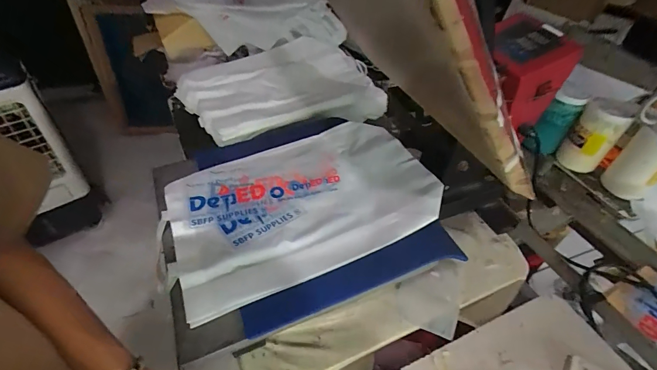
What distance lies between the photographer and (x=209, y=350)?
45.3cm

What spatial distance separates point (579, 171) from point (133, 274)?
1.556m

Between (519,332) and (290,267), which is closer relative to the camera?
(290,267)

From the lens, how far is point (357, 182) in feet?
2.039

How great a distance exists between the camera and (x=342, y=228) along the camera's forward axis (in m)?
0.565

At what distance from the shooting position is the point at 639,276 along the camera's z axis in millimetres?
682

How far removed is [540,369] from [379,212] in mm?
346

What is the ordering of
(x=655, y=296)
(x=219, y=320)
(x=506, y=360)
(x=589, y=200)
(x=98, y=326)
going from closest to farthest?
(x=98, y=326) → (x=219, y=320) → (x=506, y=360) → (x=655, y=296) → (x=589, y=200)

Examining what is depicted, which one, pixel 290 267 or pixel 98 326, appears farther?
pixel 290 267

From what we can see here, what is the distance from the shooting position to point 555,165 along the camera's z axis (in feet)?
2.786

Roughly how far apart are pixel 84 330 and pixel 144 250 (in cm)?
123.4

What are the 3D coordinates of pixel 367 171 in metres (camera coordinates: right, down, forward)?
(0.069, -0.024, 0.639)

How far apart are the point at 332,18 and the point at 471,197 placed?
75.3 centimetres

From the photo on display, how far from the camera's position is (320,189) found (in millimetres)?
619

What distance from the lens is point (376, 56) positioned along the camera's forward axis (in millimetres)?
896

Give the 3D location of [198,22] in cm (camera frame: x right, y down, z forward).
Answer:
(-40.5, -50.6, 111.7)

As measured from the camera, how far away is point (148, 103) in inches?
62.46

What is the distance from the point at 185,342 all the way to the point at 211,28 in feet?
3.205

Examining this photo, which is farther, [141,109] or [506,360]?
[141,109]

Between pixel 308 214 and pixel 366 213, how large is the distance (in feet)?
0.309

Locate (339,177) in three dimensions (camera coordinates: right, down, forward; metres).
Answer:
(0.020, -0.013, 0.631)

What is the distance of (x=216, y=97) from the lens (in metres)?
0.853

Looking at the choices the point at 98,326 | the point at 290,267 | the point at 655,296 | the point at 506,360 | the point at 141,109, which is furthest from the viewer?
the point at 141,109
